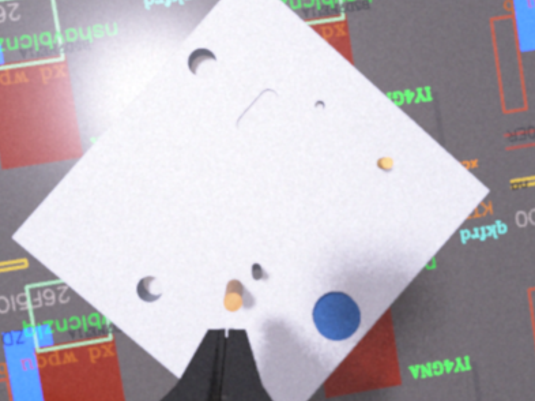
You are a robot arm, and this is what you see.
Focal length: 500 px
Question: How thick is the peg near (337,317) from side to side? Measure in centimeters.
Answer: 2.5cm

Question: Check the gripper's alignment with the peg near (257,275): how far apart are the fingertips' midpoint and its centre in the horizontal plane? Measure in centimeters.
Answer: 1.3cm

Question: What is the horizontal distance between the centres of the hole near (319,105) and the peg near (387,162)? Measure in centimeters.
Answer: 4.5cm

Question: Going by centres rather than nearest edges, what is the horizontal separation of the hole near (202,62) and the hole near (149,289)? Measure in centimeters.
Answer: 12.0cm

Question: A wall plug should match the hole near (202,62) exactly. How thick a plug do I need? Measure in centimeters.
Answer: 1.6cm

